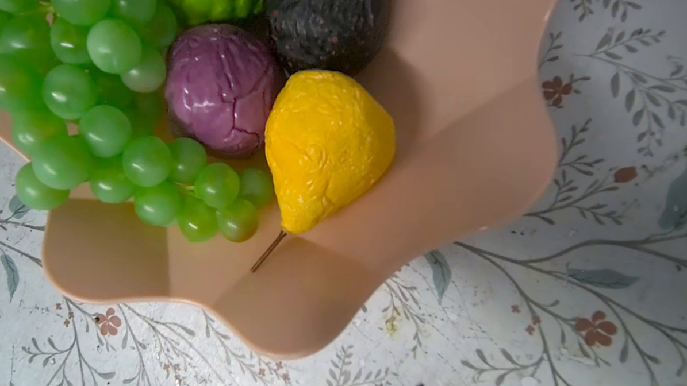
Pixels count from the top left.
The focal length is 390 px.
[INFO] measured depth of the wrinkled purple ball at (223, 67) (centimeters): 16
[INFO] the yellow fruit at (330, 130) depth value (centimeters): 14
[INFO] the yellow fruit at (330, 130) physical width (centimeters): 5
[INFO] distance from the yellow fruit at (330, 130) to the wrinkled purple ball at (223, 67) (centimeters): 5
